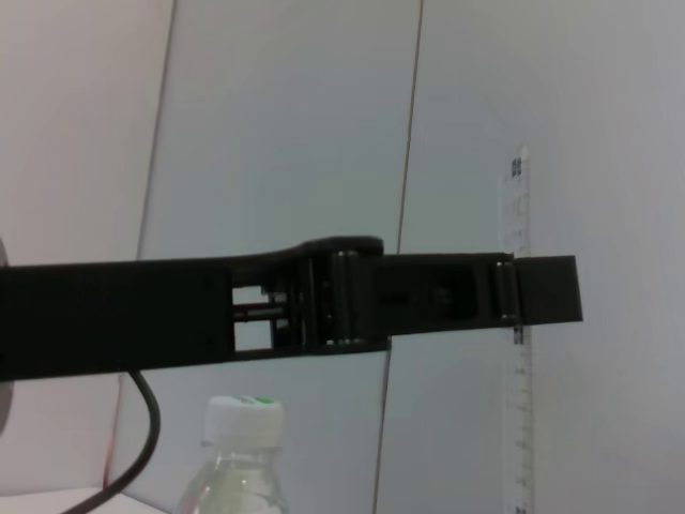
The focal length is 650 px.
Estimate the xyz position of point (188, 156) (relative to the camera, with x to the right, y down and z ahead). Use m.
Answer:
(-0.196, -0.124, 0.792)

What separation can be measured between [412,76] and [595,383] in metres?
0.312

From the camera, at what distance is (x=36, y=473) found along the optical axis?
2.400ft

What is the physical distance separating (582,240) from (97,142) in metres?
0.576

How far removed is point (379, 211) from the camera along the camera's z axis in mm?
592

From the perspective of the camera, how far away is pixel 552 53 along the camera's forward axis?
1.665ft

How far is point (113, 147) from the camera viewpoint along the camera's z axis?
79.6 cm

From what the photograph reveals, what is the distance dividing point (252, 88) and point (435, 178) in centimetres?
28.5

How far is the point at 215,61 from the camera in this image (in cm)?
78.9

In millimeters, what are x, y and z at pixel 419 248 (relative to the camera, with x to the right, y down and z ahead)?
(60, -8, 558)

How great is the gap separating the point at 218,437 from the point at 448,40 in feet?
1.409

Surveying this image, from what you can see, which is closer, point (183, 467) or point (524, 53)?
point (524, 53)

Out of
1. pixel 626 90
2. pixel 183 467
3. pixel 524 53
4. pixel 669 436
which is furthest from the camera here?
pixel 183 467

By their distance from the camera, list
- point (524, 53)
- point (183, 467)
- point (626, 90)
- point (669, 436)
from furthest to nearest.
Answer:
point (183, 467) > point (524, 53) > point (626, 90) > point (669, 436)

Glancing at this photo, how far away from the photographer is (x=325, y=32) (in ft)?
2.219

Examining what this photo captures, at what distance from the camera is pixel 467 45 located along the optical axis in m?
0.560

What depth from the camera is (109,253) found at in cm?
79.0

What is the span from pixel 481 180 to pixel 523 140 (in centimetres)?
4.5

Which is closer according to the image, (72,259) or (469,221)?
(469,221)

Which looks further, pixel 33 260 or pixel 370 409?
pixel 33 260

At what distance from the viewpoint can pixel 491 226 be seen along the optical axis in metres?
0.518

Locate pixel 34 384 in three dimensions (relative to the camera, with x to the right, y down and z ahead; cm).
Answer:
(-34.9, 14.0, 72.5)

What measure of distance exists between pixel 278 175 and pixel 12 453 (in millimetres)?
420
